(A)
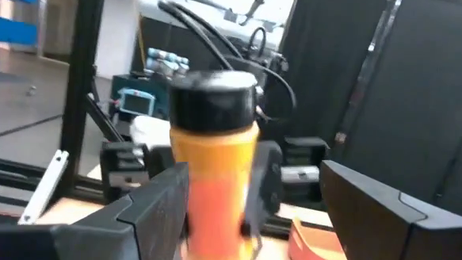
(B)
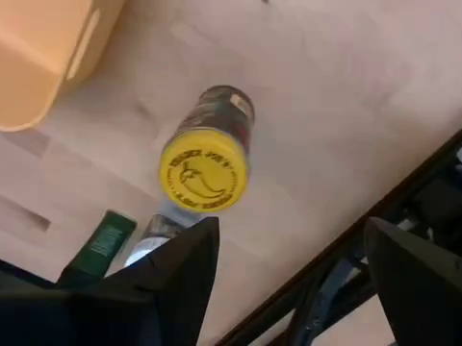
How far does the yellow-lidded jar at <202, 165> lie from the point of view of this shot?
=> Roughly 0.166 m
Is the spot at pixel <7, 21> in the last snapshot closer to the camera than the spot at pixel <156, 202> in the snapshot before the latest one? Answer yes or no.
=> No
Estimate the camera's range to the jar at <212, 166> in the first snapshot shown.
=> Roughly 0.127 m
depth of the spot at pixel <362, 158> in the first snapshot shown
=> Roughly 1.258 m
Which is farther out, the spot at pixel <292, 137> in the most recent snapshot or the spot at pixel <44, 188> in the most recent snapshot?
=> The spot at pixel <44, 188> in the most recent snapshot
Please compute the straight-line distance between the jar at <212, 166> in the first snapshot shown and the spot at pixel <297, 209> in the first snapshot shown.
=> Roughly 0.732 m
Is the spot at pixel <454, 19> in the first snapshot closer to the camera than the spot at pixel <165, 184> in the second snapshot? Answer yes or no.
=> No
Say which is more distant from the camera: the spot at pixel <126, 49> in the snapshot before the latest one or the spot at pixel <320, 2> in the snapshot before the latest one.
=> The spot at pixel <126, 49> in the snapshot before the latest one
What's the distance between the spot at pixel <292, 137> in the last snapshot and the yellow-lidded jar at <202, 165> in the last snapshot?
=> Roughly 0.125 m
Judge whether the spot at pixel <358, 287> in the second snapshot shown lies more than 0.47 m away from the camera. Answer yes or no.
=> No
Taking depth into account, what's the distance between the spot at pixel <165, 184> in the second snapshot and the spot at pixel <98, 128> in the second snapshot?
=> Roughly 0.142 m
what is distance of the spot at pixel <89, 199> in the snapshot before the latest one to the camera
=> Roughly 0.560 m
